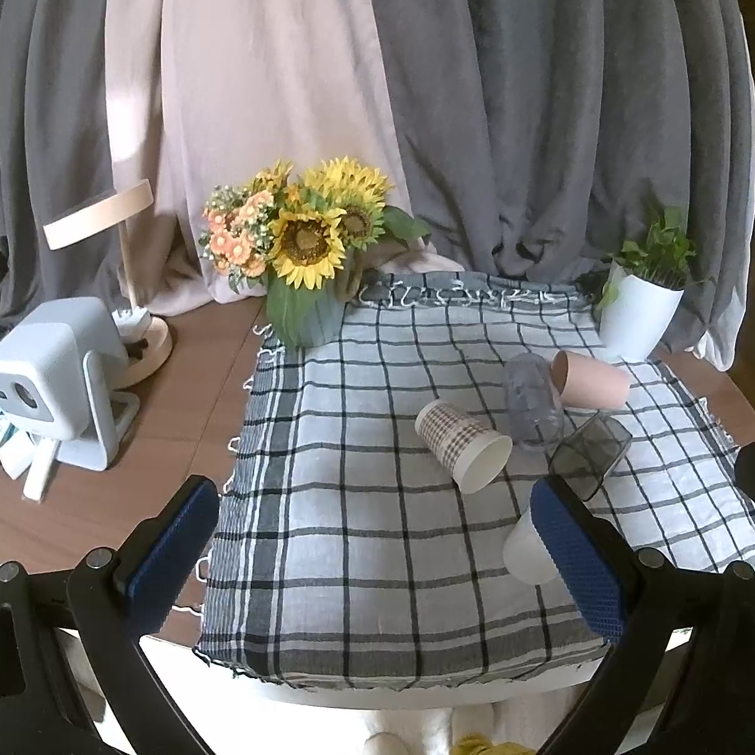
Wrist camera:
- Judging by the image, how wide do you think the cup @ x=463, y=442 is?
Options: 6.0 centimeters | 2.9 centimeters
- 6.0 centimeters
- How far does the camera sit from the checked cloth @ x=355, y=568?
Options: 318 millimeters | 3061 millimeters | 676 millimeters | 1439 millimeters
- 318 millimeters
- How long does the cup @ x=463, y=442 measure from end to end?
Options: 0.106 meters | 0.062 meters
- 0.106 meters
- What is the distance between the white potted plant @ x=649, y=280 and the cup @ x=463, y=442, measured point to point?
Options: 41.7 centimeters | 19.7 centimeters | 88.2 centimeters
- 41.7 centimeters
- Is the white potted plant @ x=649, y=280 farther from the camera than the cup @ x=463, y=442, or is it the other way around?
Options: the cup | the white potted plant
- the white potted plant
